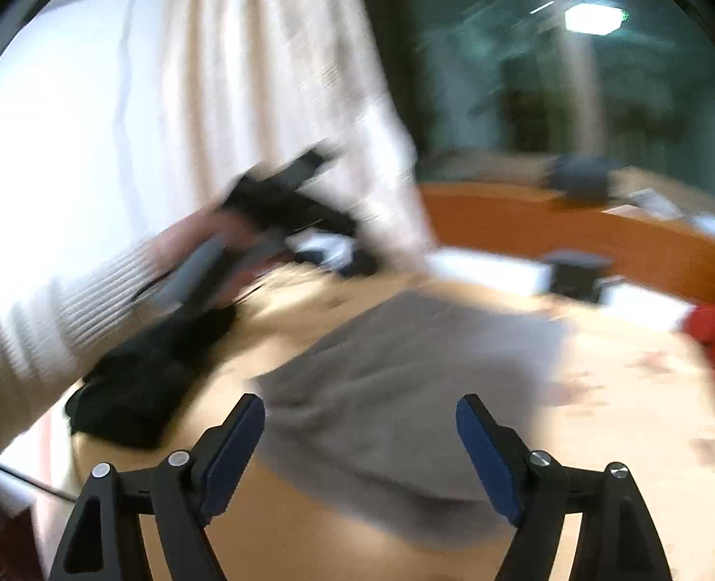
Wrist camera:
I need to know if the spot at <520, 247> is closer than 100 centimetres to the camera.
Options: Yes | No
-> Yes
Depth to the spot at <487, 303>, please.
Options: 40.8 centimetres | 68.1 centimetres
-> 40.8 centimetres
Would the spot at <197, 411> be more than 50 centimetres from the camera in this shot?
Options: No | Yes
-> No
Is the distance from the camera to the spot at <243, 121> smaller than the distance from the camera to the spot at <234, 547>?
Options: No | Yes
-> No
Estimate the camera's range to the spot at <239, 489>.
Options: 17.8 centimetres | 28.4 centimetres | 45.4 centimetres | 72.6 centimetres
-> 17.8 centimetres
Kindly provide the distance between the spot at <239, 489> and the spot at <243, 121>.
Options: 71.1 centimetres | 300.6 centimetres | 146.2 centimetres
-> 71.1 centimetres
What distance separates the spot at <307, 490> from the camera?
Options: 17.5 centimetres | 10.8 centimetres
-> 17.5 centimetres
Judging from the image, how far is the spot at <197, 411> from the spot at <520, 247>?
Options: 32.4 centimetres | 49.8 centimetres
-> 49.8 centimetres
